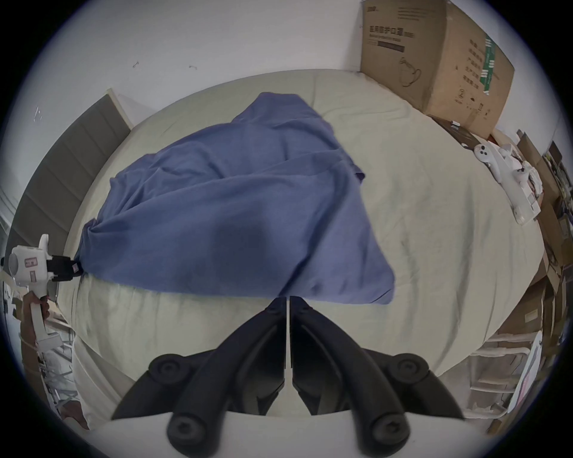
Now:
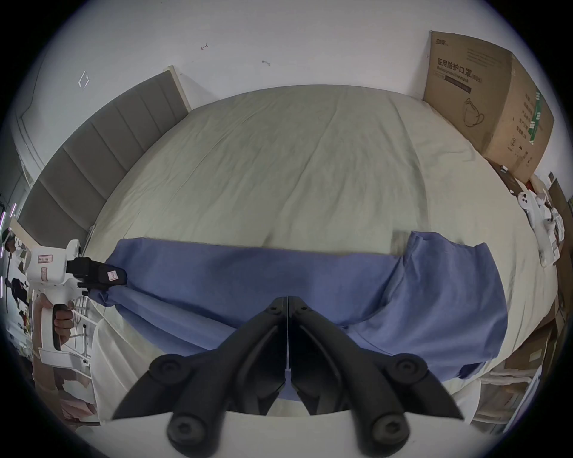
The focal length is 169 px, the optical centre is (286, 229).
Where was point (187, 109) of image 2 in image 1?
[129, 127]
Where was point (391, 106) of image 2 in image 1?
[312, 82]
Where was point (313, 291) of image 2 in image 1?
[172, 286]
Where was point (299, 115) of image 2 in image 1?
[208, 115]
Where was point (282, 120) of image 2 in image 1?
[192, 124]
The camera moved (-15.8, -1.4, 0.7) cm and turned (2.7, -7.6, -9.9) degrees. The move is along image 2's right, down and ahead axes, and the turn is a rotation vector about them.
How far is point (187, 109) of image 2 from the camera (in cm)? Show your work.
Match in image 1: (129, 127)
Lens distortion: too large to triangulate
Depth by eye ~ 82.1 cm
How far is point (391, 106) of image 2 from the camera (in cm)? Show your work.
Match in image 1: (312, 82)
Lens distortion: too large to triangulate
Depth by eye ~ 45.3 cm
